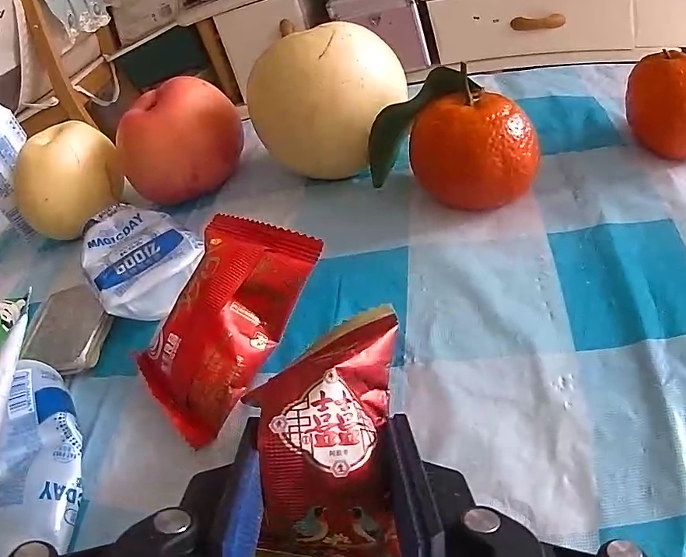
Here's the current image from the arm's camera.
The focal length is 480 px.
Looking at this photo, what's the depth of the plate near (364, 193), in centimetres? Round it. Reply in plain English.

I'd need a view that shows the plate, and this one doesn't.

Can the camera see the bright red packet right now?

yes

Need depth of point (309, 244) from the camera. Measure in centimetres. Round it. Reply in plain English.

Around 16 centimetres.

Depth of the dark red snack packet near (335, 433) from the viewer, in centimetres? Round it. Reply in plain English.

Depth: 11 centimetres.

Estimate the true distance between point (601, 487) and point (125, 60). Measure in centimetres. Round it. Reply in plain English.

Around 158 centimetres, point to point.

